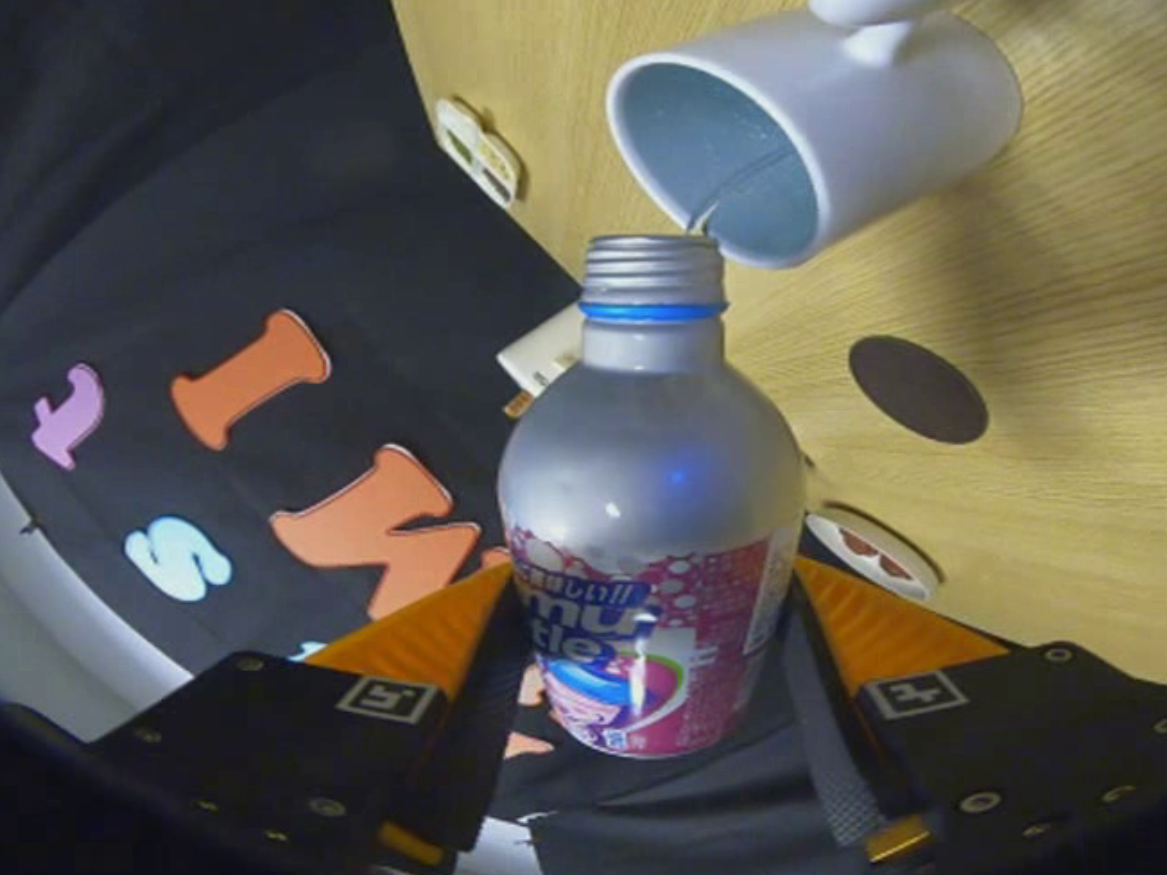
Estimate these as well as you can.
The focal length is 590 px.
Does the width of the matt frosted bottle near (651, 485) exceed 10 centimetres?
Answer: No
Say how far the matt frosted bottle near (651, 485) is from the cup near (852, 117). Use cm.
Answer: 9.5 centimetres
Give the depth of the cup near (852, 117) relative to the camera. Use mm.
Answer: 109 millimetres
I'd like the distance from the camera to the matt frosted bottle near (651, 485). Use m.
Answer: 0.093 metres
